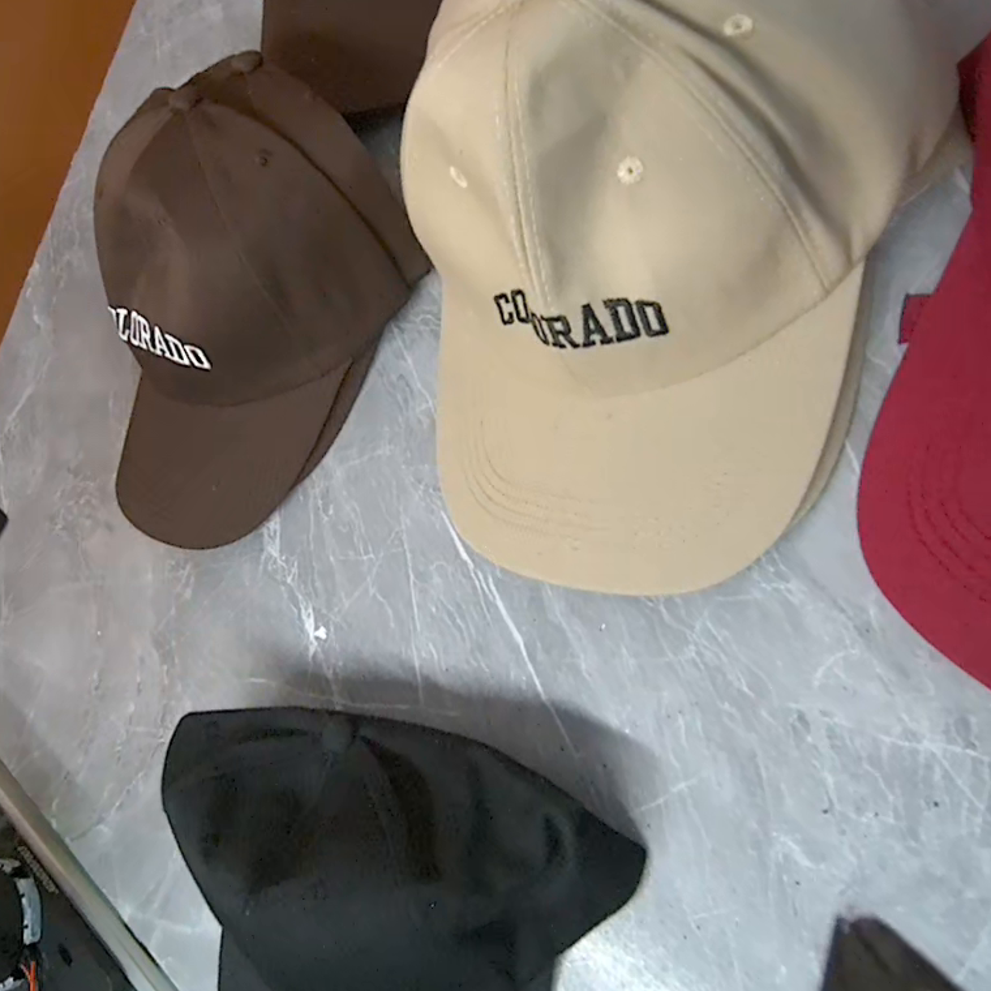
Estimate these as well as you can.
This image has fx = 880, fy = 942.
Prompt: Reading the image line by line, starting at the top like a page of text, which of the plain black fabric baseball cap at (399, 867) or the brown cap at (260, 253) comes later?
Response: the plain black fabric baseball cap

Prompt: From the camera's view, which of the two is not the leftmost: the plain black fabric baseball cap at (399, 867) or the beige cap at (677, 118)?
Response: the beige cap

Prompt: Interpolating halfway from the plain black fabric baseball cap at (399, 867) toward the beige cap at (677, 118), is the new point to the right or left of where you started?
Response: right

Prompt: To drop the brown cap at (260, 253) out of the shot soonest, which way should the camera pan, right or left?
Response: right

